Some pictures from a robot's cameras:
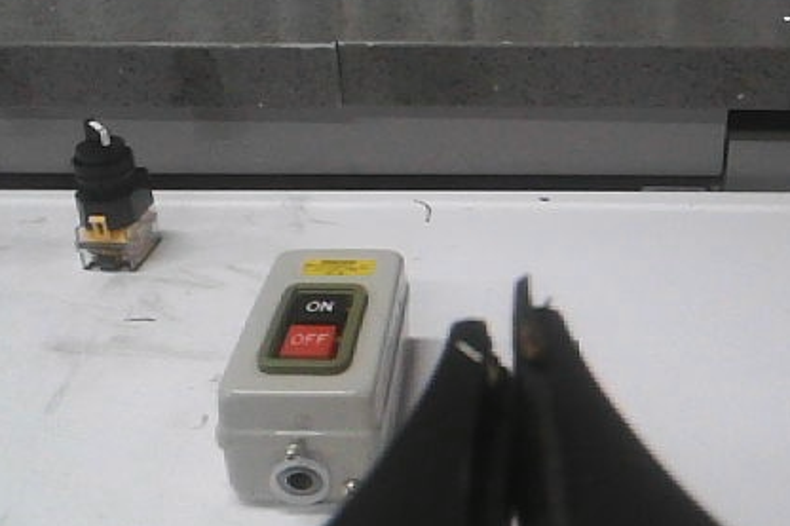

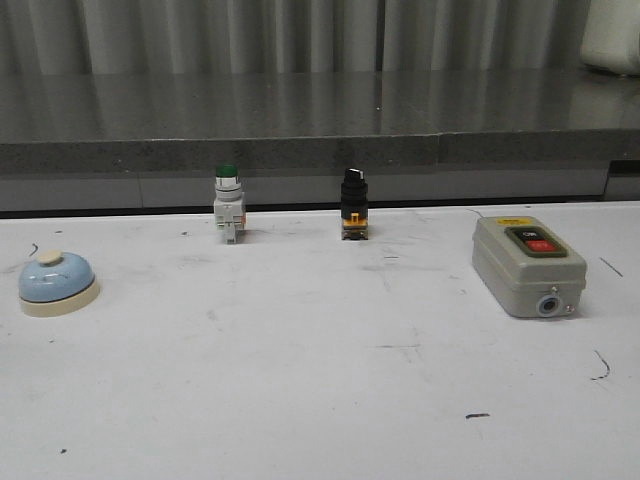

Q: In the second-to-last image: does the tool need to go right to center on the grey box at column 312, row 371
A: No
